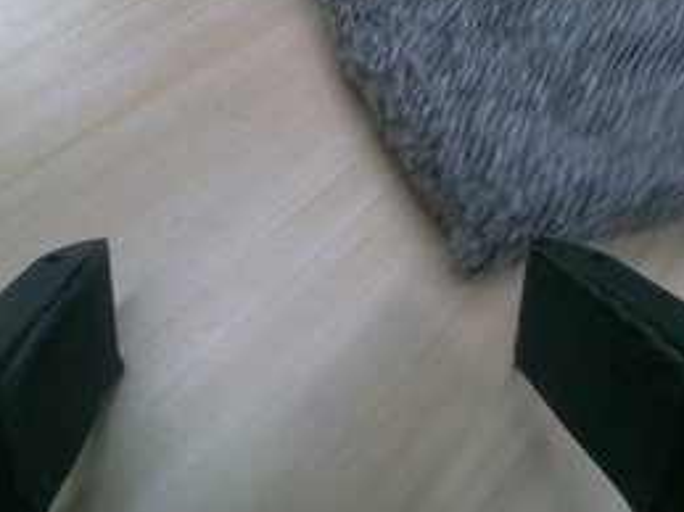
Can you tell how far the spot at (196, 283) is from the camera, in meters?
It's about 0.114 m away.
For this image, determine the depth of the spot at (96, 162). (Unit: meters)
It's 0.122 m away.
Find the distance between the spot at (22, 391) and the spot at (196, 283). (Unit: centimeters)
It's about 5.5 cm.
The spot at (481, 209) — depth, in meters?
The spot at (481, 209) sits about 0.114 m away.
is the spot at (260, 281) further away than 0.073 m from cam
Yes.
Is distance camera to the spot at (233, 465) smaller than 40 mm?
No.
